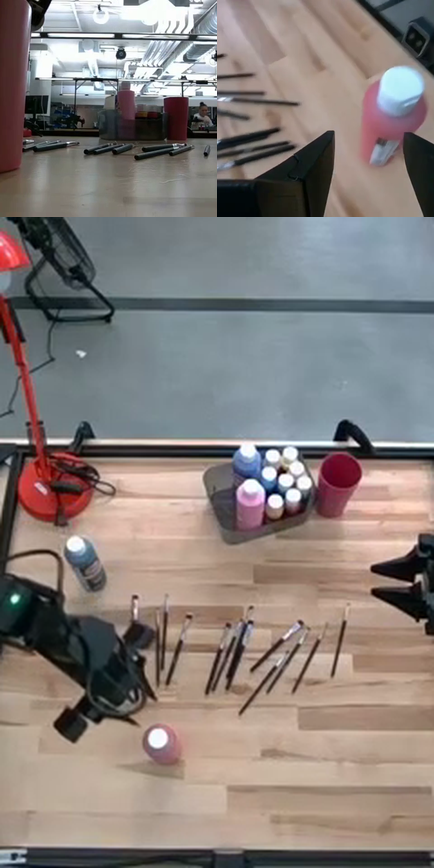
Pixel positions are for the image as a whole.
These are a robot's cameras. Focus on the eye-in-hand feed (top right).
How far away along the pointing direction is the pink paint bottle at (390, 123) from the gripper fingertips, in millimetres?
It's 32mm.
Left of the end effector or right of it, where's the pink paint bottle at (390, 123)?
Looks like right.
